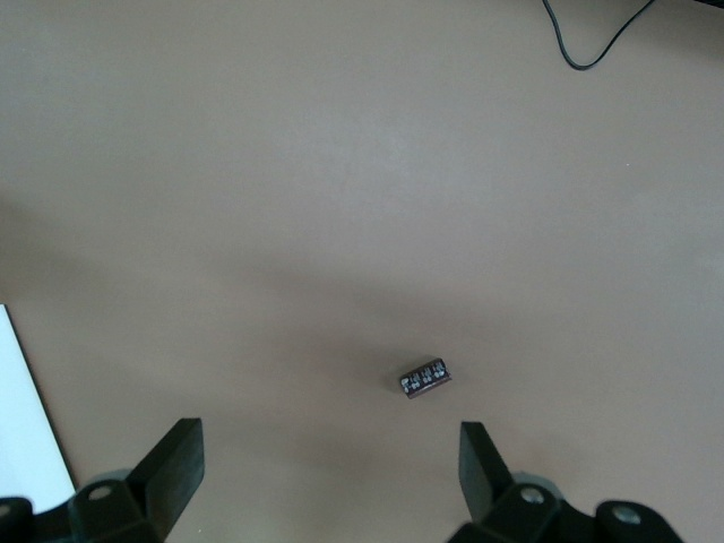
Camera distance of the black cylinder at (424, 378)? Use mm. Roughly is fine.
561 mm
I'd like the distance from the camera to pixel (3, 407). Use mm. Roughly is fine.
558 mm
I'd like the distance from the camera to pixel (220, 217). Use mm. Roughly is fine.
566 mm
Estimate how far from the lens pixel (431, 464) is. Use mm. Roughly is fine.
603 mm
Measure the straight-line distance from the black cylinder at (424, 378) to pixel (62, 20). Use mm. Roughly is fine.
638 mm
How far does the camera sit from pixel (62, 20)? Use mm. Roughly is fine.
540 mm
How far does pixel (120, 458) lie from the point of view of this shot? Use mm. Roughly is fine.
619 mm
